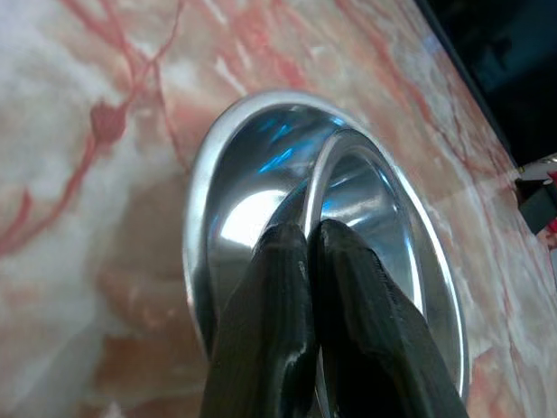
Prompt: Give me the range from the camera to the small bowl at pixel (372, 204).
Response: 0.186m

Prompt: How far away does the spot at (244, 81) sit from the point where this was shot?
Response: 0.222m

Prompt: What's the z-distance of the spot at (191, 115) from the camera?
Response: 0.180m

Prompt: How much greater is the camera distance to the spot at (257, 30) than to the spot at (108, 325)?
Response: 0.138m

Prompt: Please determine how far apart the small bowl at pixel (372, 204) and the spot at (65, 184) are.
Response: 0.134m

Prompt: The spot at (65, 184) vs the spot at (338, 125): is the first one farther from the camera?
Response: no

